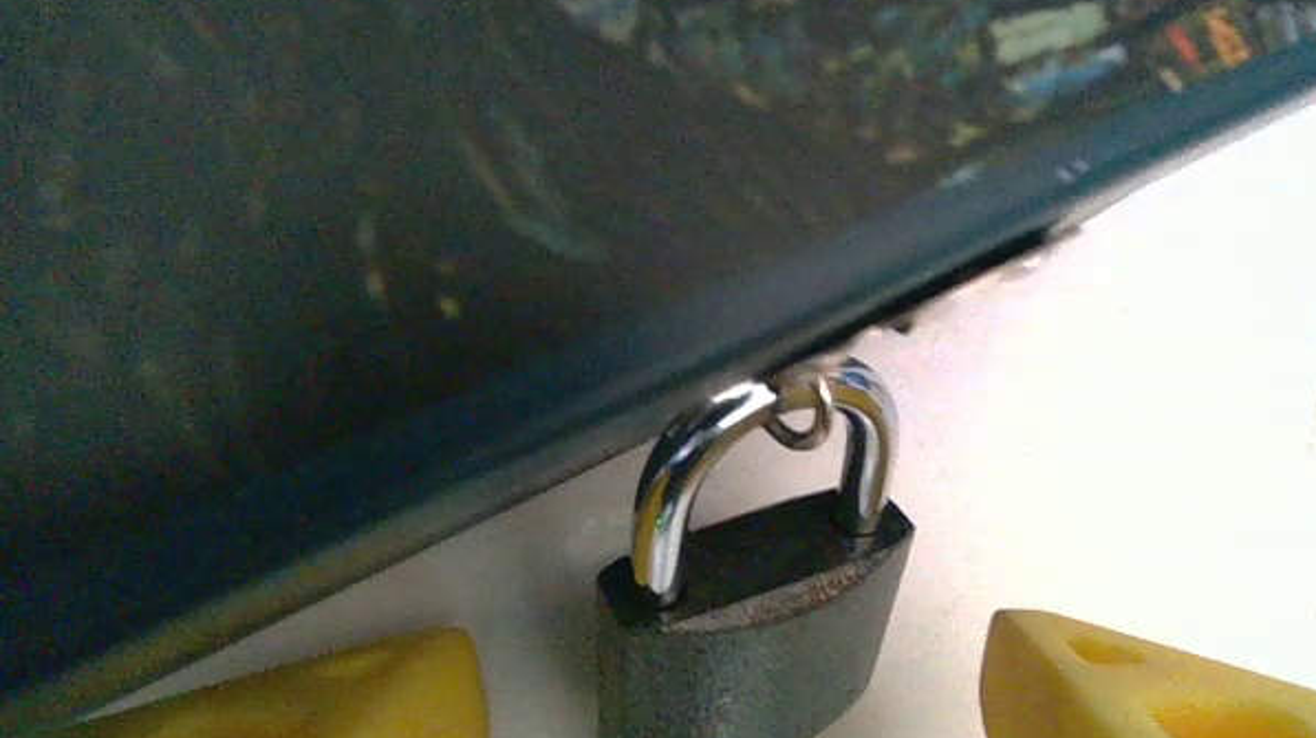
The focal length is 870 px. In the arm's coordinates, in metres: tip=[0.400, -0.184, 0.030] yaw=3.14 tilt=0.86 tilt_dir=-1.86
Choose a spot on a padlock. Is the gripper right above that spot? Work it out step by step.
Padlock: at (750, 635)
Where the gripper would land: (723, 653)
Offset right in the picture ≈ -0.002 m
Offset up in the picture ≈ 0.002 m
Picture right, in the arm's axes = (cos(yaw), sin(yaw)) = (cos(3.14), sin(3.14)) = (-1.000, 0.002)
Picture up, in the arm's axes = (-sin(yaw), cos(yaw)) = (-0.002, -1.000)
Move = offset right * picture right + offset up * picture up = -0.002 * (-1.000, 0.002) + 0.002 * (-0.002, -1.000) = (0.002, -0.002) m
Goal = tip + move = (0.400, -0.184) + (0.002, -0.002) = (0.402, -0.186) m
Length of the move = sqrt(0.002^2 + (-0.002)^2) = 0.003 m
Lined up (within 0.02 m)? 0.003 < 0.02, so yes
